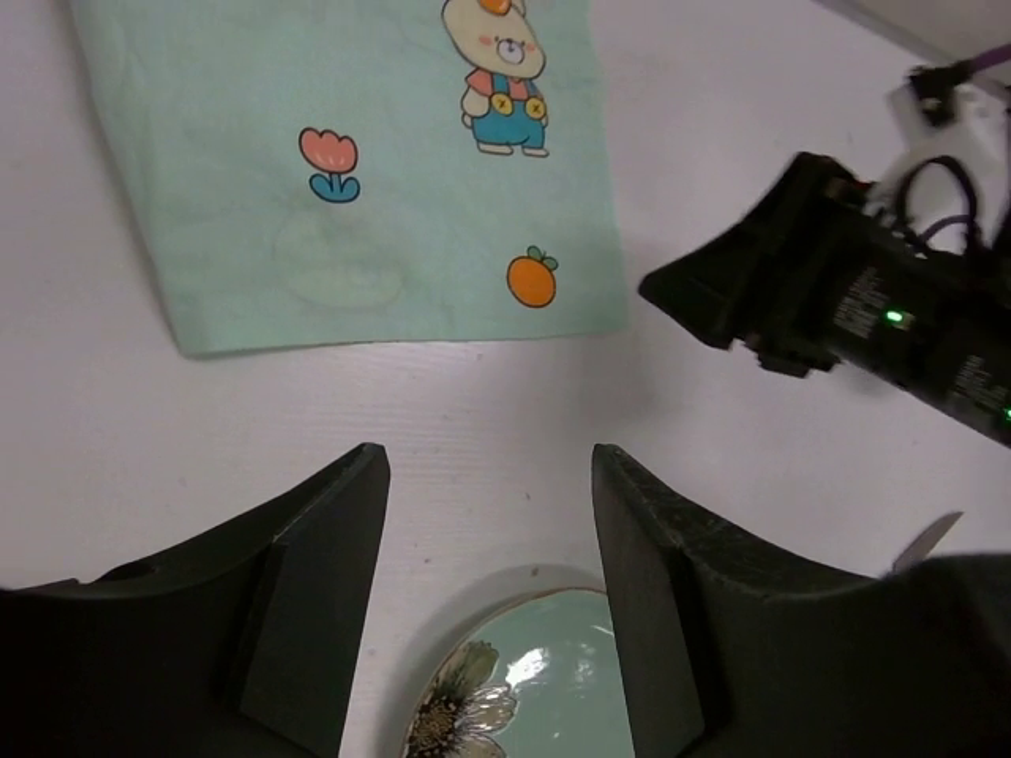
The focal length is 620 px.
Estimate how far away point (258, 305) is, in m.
0.322
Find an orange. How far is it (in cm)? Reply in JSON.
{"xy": [531, 272], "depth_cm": 39.4}
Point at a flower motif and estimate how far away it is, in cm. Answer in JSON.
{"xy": [465, 709], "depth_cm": 34.5}
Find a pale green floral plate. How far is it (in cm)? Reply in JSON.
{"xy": [528, 687], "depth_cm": 37.0}
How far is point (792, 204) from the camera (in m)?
0.286
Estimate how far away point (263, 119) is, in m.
0.331
